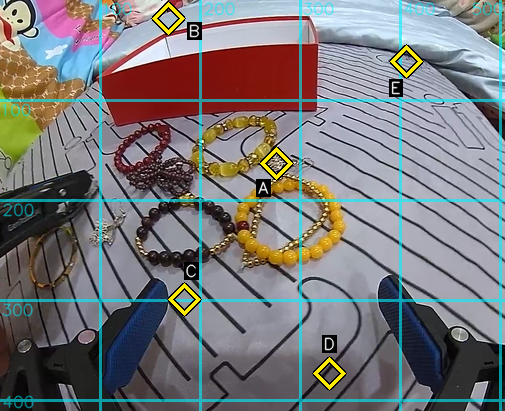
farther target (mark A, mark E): mark E
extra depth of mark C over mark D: 35 mm
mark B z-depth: 653 mm
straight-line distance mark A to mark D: 141 mm
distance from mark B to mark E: 726 mm
